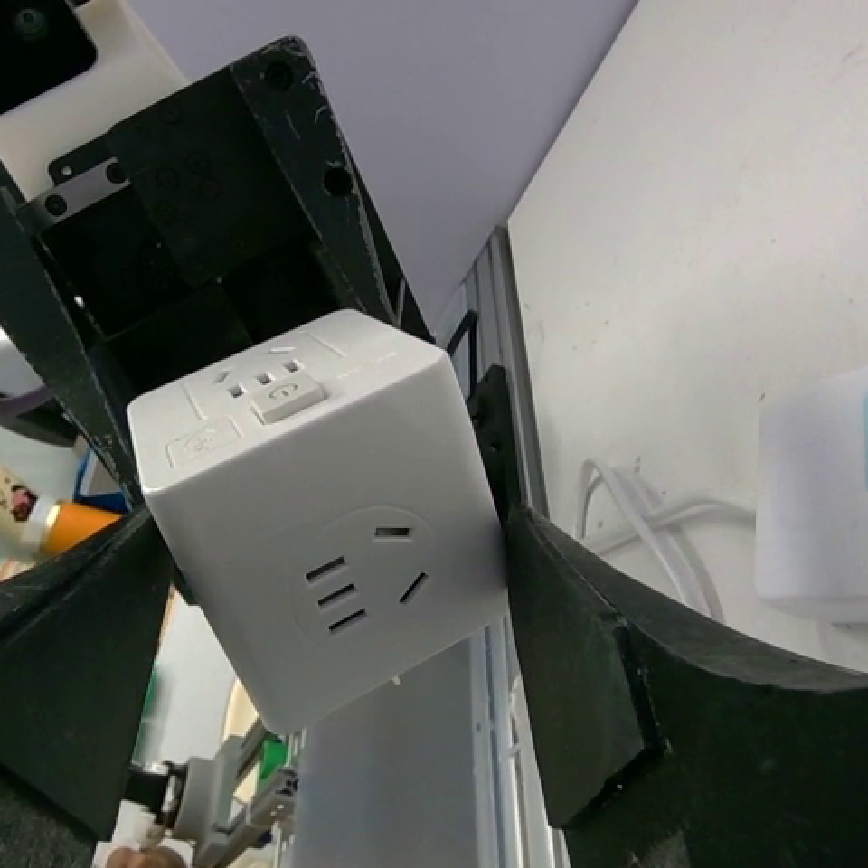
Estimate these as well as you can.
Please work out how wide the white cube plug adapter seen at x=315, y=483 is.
The span of the white cube plug adapter seen at x=315, y=483 from edge to edge is 5.7 centimeters.
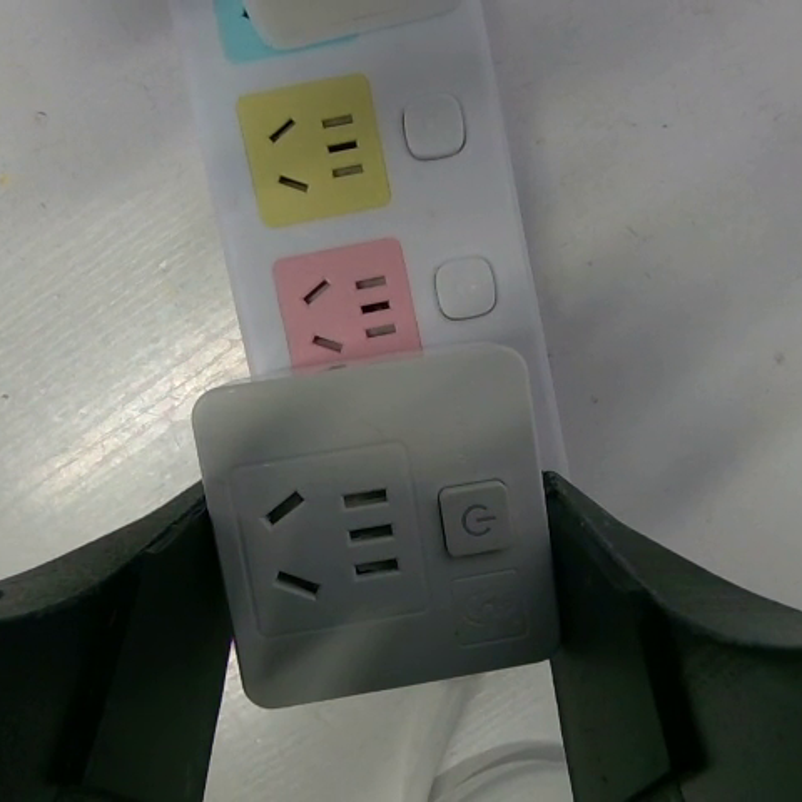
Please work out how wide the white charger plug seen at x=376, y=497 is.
The span of the white charger plug seen at x=376, y=497 from edge to edge is 5.7 centimeters.
